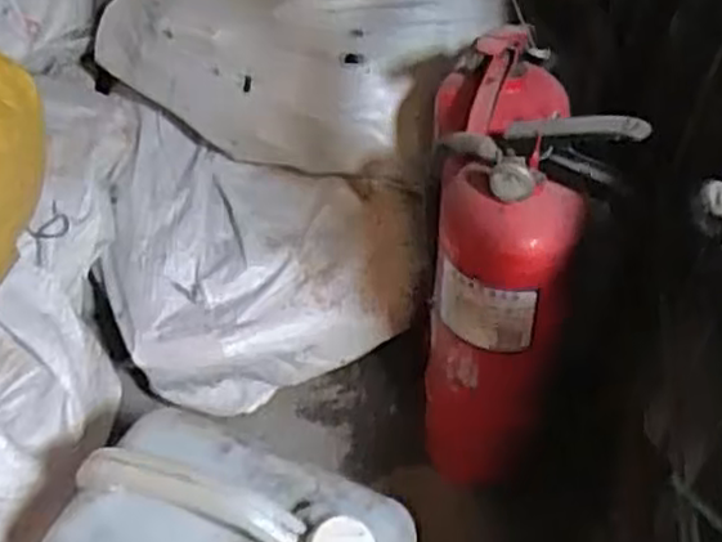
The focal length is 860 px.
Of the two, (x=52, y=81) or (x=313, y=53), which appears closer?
(x=313, y=53)

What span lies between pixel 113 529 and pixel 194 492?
0.066 meters

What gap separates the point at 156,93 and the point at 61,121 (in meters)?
0.112

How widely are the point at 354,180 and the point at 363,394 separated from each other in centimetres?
24.5

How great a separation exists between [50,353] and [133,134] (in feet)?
0.949

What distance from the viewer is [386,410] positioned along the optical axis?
3.282 ft

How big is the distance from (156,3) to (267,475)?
0.546m

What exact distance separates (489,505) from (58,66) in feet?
2.315

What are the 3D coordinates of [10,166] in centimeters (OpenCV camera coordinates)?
(-25.6, -8.0, 67.4)

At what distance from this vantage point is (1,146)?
0.671 meters

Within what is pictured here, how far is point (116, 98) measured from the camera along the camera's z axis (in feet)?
3.486

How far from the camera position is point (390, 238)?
0.977 meters

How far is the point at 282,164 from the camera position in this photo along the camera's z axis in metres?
0.988

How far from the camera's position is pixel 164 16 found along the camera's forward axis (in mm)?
927

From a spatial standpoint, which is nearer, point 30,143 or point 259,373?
point 30,143

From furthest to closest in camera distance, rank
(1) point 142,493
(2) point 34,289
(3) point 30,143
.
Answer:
(2) point 34,289
(3) point 30,143
(1) point 142,493

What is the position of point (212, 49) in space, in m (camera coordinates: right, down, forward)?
(-0.153, -0.232, 0.908)

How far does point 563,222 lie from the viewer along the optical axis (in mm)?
710

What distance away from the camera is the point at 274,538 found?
1.895 feet

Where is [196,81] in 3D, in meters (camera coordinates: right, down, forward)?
(-0.172, -0.201, 0.924)

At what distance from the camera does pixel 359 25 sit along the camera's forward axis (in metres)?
0.891

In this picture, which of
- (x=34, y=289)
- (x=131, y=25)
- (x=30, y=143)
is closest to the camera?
(x=30, y=143)
